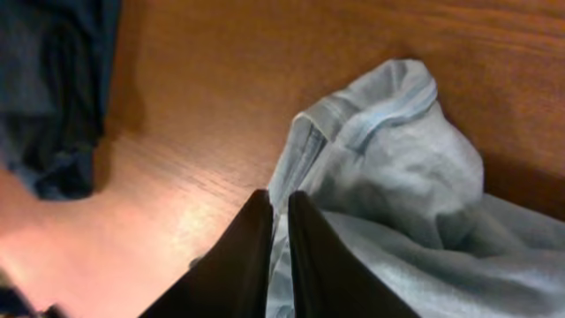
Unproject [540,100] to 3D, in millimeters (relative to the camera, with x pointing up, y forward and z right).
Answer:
(27, 134, 123)

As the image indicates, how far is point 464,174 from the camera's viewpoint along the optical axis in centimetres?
15.0

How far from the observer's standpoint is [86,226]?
0.375 m

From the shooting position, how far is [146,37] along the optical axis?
0.272 m

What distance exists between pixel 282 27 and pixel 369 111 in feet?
0.287

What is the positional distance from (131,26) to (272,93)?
18.0 cm

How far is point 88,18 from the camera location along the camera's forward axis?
0.273 meters

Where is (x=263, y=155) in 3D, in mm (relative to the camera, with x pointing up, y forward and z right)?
(2, 217, -12)

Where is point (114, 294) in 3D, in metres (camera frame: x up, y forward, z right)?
(-0.173, 0.358, -0.209)

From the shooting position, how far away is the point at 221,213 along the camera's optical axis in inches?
9.72

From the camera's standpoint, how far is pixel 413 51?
0.158 metres

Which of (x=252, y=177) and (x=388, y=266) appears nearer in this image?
(x=388, y=266)

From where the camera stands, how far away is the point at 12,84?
272 mm

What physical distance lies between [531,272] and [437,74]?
106 mm

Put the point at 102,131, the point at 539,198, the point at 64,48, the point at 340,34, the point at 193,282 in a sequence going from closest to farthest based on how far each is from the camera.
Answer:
the point at 193,282 → the point at 539,198 → the point at 340,34 → the point at 64,48 → the point at 102,131

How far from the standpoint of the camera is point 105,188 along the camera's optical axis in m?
0.340

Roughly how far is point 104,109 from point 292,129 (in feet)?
0.746

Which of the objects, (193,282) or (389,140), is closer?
(193,282)

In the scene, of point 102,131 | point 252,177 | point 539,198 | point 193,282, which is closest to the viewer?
point 193,282

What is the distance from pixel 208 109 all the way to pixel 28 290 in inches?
21.84

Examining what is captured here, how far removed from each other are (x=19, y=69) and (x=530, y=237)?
409 millimetres

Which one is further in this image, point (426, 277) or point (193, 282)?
point (426, 277)

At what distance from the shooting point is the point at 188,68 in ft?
0.815
